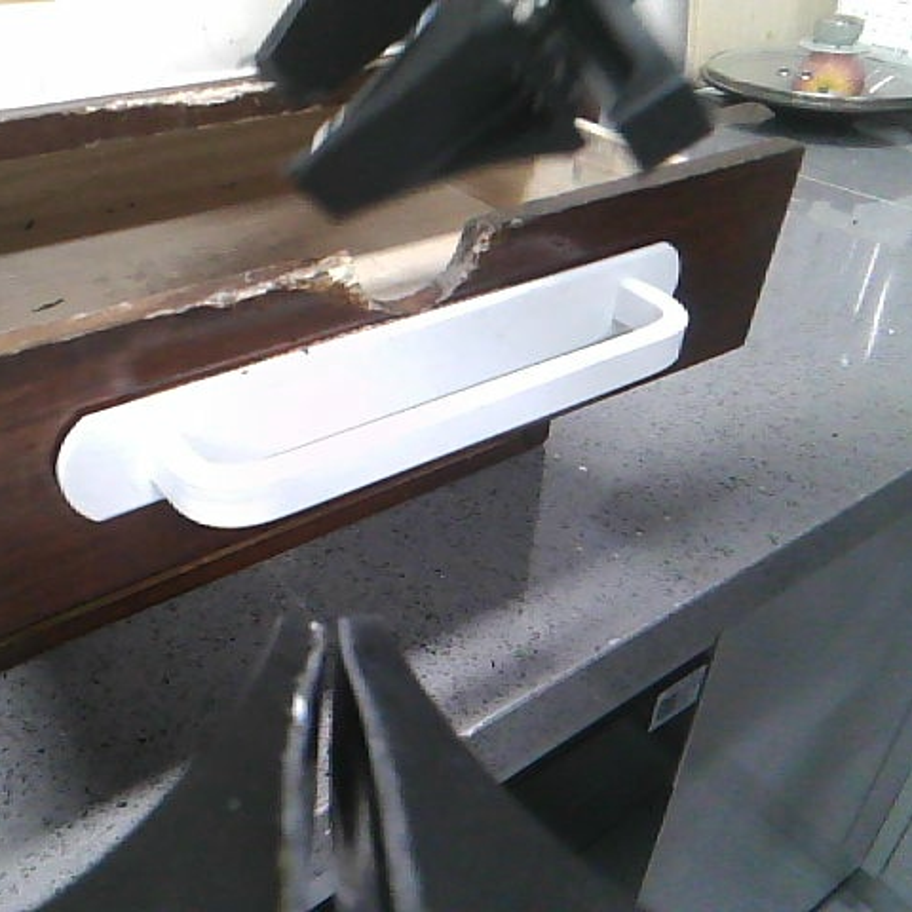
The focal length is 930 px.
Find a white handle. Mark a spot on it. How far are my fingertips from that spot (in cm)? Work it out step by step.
Where the fingertips would meet: pixel (326, 684), depth ~ 11.6 cm
White handle: pixel (211, 445), depth ~ 23.4 cm
Ahead = object depth - fingertip depth = 23.4 - 11.6 = 11.8 cm
Right of the fingertips ~ -2.9 cm
Down from the fingertips ~ -2.6 cm
Straight-line distance = sqrt(ahead**2 + right**2 + down**2) = sqrt(11.8**2 + (-2.9)**2 + (-2.6)**2) = 12.4 cm
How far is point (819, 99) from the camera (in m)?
1.045
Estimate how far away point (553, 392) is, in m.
0.253
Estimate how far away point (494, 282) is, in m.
0.273
